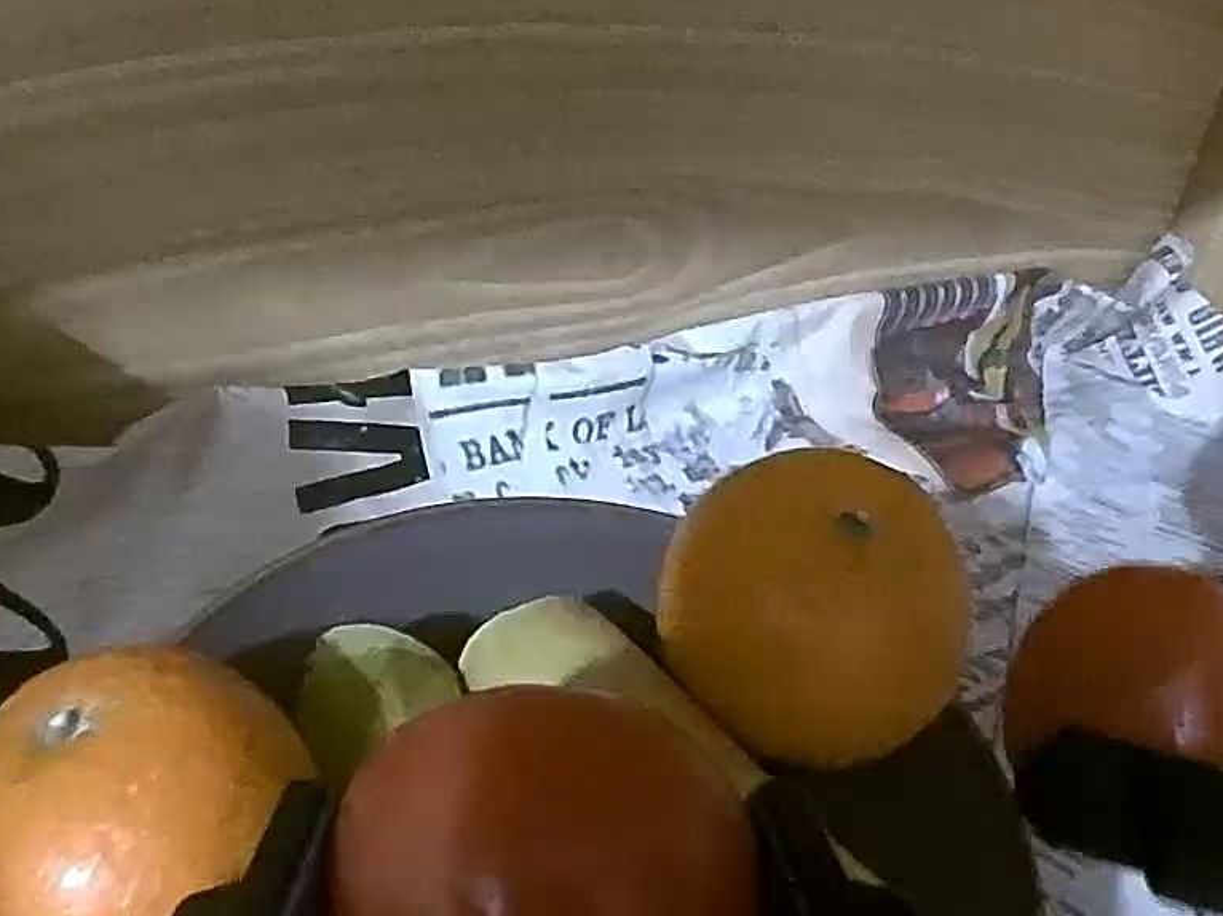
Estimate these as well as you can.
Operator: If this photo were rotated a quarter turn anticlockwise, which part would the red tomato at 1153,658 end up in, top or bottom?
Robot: top
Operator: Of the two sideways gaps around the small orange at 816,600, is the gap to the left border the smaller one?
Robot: no
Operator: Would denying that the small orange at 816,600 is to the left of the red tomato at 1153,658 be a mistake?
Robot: yes
